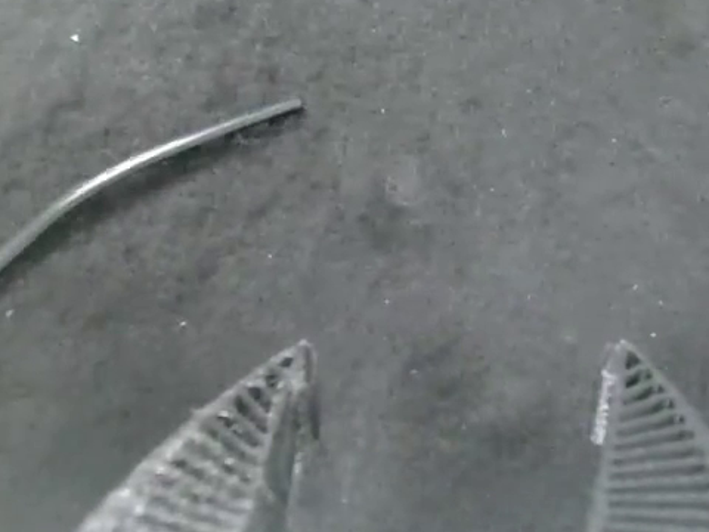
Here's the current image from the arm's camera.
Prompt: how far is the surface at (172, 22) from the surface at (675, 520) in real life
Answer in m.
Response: about 0.168 meters

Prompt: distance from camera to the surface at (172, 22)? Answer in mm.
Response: about 186 millimeters

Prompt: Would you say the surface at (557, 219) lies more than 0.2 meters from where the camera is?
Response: no

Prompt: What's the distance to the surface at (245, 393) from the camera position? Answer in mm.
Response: about 114 millimeters

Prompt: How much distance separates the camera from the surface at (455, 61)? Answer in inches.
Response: about 7.1 inches

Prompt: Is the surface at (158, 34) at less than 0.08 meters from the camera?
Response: no

